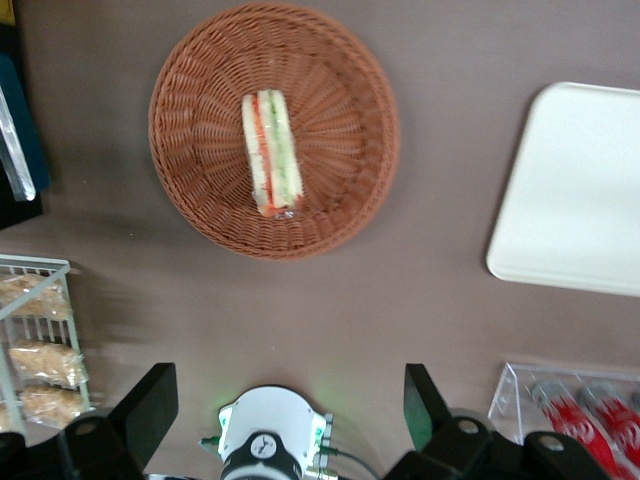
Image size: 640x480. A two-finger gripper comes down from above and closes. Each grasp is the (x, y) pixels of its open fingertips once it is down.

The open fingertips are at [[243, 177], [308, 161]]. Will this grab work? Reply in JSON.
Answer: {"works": true}

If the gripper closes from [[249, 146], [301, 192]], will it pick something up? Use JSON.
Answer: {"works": false, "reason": "finger_hits_object"}

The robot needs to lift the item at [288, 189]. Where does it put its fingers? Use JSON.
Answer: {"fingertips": [[237, 166], [312, 159]]}

